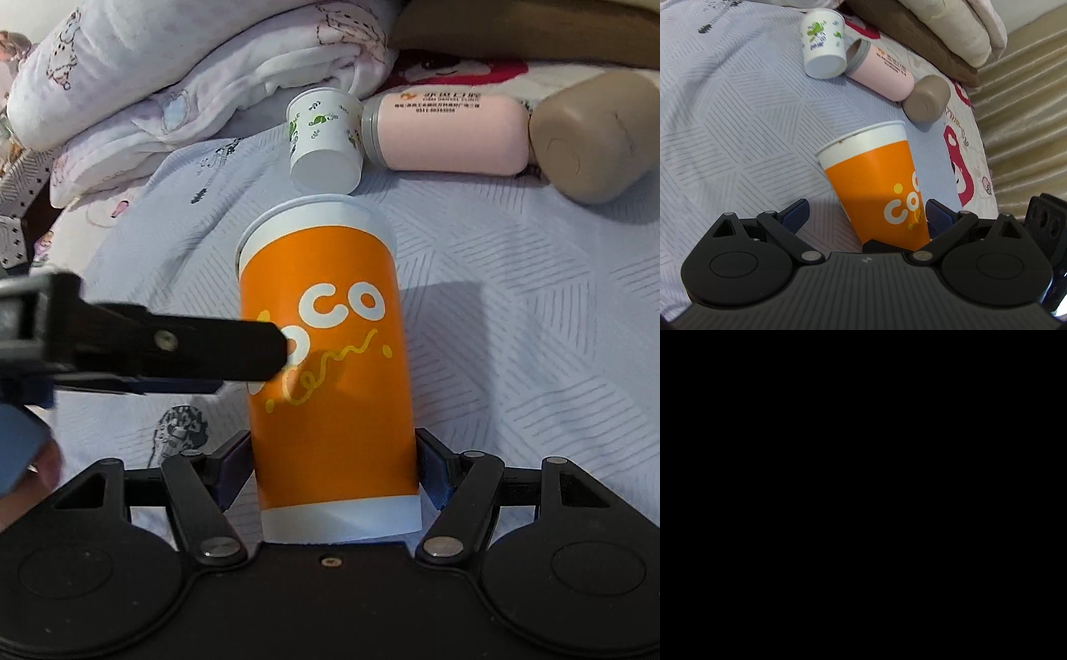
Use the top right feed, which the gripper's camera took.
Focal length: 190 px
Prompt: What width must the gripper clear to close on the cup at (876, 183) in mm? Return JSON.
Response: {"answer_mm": 66}

